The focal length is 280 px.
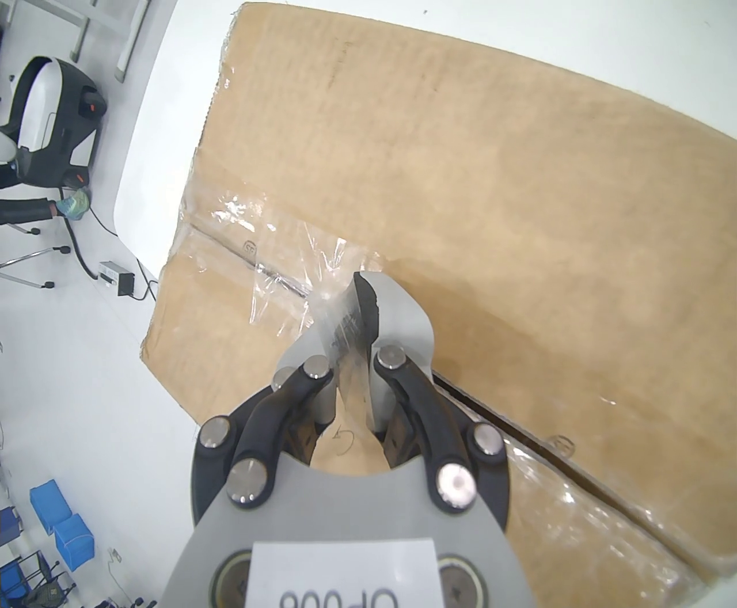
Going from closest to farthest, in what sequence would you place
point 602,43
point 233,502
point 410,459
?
point 233,502 < point 410,459 < point 602,43

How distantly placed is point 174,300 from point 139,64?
192.0 cm

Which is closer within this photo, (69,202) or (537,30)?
(537,30)

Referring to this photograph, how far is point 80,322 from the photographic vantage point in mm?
1732

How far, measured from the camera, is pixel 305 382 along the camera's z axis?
0.080 m

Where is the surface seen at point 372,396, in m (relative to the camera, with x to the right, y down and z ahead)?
(0.004, 0.034, 0.087)

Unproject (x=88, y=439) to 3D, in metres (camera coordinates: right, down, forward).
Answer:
(-2.008, 1.110, 1.891)

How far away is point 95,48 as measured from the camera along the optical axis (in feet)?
4.707

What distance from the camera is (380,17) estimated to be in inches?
9.96

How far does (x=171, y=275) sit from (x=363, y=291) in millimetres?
139

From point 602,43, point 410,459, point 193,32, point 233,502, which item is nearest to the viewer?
point 233,502

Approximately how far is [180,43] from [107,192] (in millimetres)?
1638

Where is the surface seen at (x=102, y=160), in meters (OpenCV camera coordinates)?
(-1.463, -0.747, 1.485)

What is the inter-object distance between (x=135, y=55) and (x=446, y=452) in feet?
7.047

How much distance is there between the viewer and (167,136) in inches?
15.62

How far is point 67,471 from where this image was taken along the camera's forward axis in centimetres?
219.2

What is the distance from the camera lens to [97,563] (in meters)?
2.291

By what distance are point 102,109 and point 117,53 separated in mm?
322

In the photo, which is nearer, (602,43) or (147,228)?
(602,43)

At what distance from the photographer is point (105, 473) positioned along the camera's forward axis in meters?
1.851

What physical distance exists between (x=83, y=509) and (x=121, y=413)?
1687 millimetres

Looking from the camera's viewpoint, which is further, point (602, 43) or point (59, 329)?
point (59, 329)

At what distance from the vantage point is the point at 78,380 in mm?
1840
